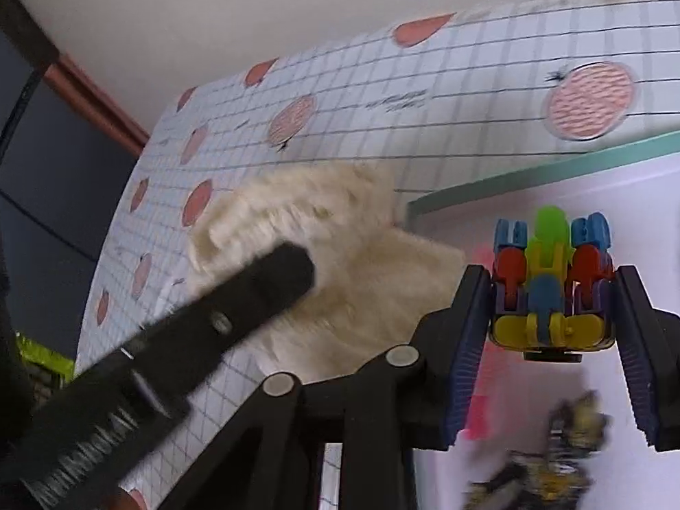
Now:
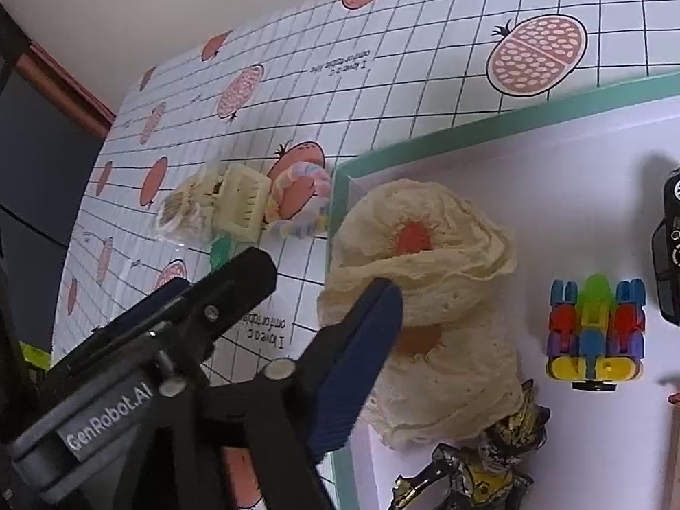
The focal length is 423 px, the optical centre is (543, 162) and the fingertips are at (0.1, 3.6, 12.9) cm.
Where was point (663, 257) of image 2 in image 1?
out of view
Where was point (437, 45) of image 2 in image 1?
[494, 88]
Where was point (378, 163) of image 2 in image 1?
[446, 199]
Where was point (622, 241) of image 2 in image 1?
[674, 273]
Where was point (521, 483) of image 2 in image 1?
[582, 483]
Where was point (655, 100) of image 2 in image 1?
out of view
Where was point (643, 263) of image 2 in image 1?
out of view
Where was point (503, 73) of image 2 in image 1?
[560, 117]
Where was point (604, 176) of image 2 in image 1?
[658, 214]
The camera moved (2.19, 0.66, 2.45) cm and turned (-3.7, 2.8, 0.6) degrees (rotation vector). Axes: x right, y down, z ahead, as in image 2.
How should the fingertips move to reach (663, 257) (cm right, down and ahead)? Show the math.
Same point in image 1: out of view, so can't triangulate
Depth ≈ 15.7 cm
Right of the camera ≈ 4.7 cm
Down from the camera ≈ 3.7 cm
From the fingertips = (right, down, depth) − fingertips = (4.7, 3.7, 15.7) − (0.1, 3.6, 12.9) = (4.6, 0.1, 2.8) cm
Between the fingers? no
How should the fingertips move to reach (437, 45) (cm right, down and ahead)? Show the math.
Same point in image 1: (494, 88)
Lens distortion: too large to triangulate
Depth ≈ 28.1 cm
Right of the camera ≈ -7.4 cm
Down from the camera ≈ -8.2 cm
From the fingertips = (right, down, depth) − fingertips = (-7.4, -8.2, 28.1) − (0.1, 3.6, 12.9) = (-7.5, -11.8, 15.2) cm
Between the fingers? no
